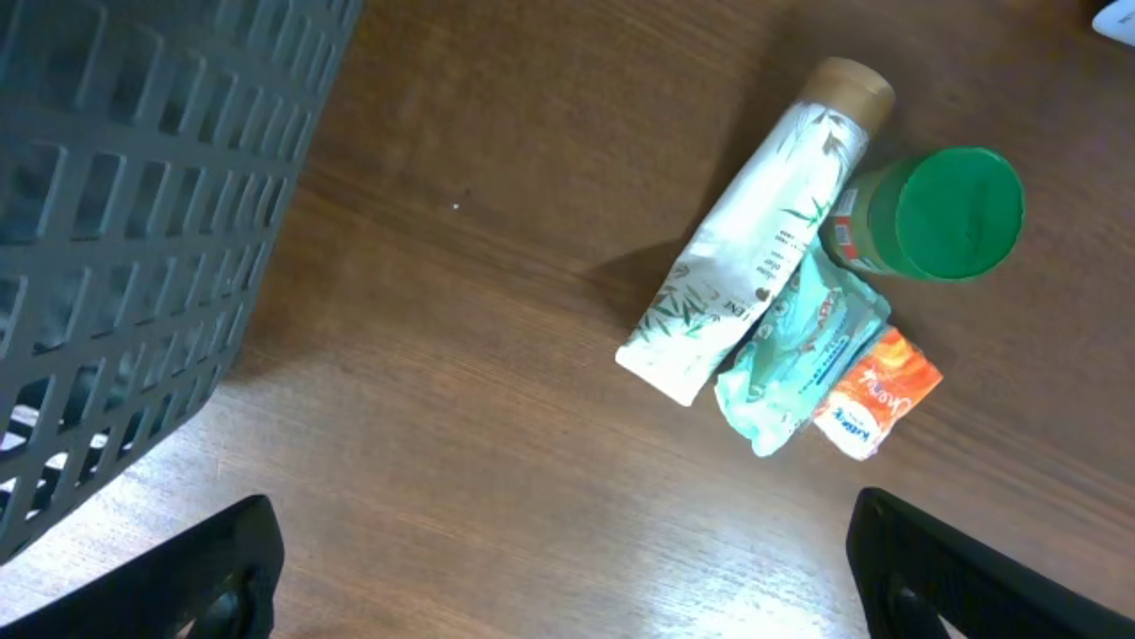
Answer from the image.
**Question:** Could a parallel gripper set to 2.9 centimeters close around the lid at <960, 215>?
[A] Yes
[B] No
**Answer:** [B] No

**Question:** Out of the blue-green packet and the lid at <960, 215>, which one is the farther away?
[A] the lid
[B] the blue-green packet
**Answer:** [B] the blue-green packet

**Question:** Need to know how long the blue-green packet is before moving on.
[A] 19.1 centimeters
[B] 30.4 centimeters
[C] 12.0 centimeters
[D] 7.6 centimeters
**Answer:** [C] 12.0 centimeters

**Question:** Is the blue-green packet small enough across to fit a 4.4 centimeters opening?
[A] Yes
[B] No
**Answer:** [B] No

